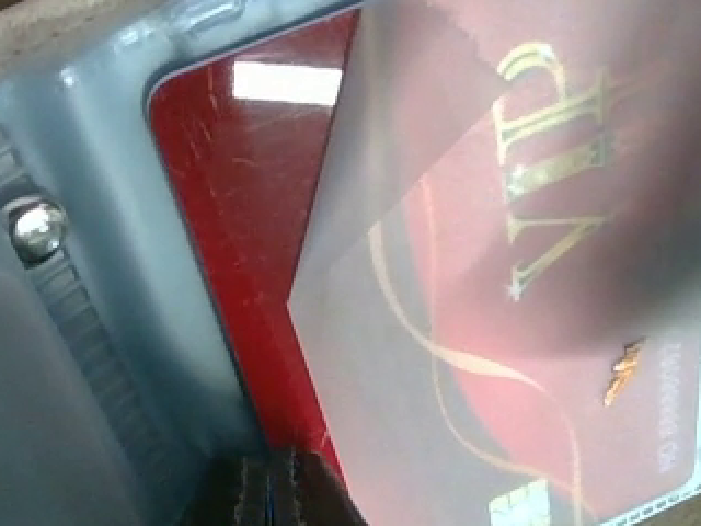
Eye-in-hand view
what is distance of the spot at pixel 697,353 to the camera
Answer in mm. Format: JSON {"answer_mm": 112}
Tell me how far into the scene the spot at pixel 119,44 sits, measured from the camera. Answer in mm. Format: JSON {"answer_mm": 62}
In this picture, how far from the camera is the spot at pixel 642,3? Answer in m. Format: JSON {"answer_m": 0.080}
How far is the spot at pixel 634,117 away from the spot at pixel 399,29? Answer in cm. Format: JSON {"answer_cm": 2.9}
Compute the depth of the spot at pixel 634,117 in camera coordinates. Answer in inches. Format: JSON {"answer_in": 3.4}
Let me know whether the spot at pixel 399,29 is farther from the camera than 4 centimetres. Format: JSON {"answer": true}
